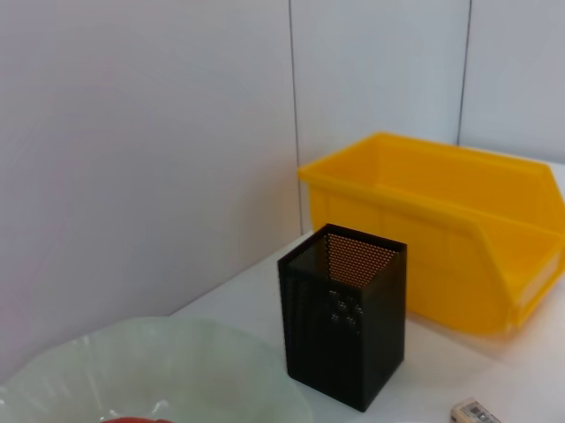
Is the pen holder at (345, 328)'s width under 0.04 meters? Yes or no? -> no
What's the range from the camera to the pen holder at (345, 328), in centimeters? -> 37.4 centimeters
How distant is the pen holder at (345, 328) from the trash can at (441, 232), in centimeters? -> 11.8 centimeters
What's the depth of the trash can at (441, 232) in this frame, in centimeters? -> 42.7 centimeters
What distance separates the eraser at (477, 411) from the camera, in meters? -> 0.382 meters
